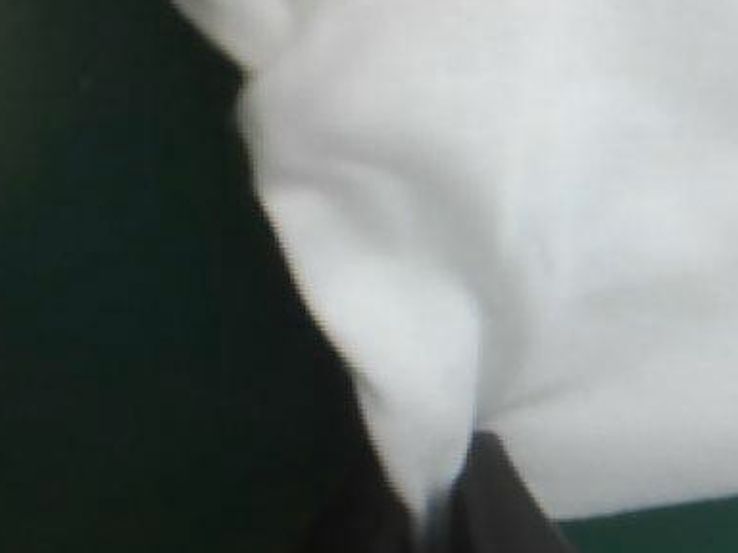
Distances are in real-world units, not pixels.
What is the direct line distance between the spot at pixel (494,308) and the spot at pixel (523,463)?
about 2.5 cm
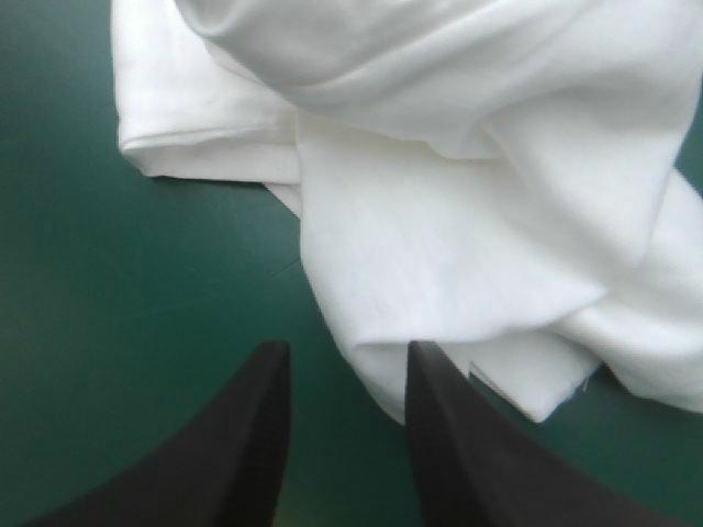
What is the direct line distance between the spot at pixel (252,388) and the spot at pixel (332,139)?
about 9.7 cm
